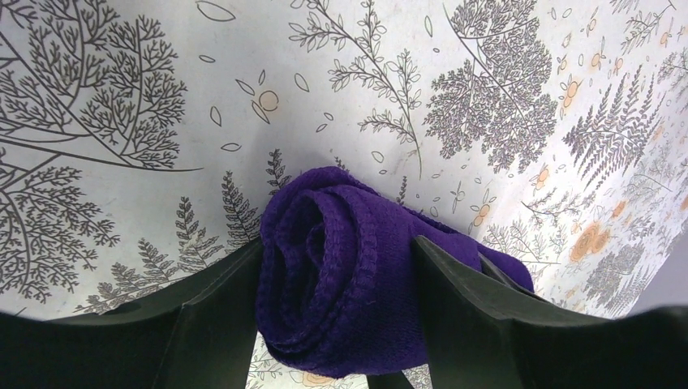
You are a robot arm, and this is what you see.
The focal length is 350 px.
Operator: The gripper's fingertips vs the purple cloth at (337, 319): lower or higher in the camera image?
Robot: higher
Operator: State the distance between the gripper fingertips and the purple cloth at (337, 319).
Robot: around 1.6 inches
